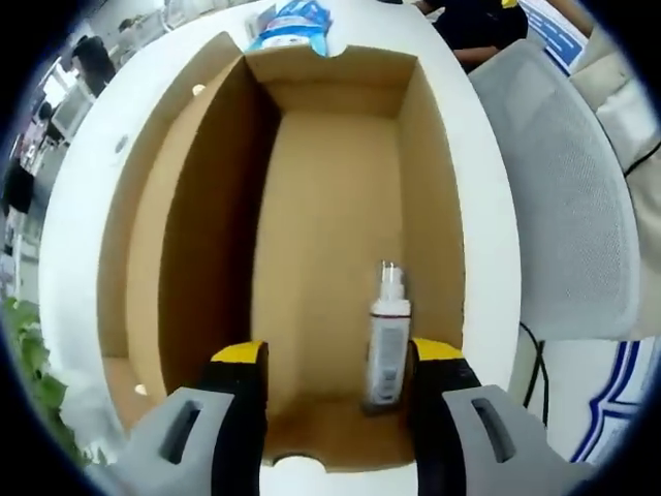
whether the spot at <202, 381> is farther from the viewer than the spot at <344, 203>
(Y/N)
N
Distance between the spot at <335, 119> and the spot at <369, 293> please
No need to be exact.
179 mm
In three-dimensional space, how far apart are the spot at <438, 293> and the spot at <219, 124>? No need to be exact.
185 mm
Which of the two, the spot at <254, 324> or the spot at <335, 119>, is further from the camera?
The spot at <335, 119>
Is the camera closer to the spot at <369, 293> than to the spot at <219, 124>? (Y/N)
N
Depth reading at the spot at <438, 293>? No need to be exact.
115 mm
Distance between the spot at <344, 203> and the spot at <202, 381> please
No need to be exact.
165 mm
